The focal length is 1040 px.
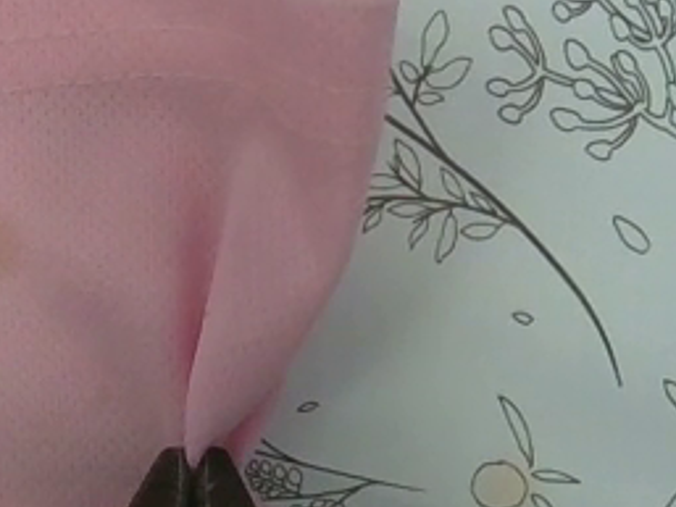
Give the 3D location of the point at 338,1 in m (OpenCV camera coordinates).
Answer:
(0.000, -0.034, 0.145)

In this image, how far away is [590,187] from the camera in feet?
0.51

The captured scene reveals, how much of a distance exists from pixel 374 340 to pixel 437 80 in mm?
38

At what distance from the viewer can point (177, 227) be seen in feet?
0.48

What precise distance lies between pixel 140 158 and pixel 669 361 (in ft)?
0.27

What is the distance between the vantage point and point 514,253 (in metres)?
0.15

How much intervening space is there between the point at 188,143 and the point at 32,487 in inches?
2.17

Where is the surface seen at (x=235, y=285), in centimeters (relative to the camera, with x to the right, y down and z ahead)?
(-1.5, 0.5, 14.7)

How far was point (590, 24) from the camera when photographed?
155mm

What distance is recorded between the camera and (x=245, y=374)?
14.7cm

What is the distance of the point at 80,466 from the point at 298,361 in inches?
1.40

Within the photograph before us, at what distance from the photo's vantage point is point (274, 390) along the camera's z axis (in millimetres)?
152

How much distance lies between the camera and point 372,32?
14.7cm

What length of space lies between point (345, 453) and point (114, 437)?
35 mm

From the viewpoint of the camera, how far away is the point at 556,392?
0.517 feet

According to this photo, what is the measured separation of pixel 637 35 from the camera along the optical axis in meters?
0.16

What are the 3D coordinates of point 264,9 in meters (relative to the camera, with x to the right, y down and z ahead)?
(-0.010, -0.033, 0.144)

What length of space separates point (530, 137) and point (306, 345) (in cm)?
4.4
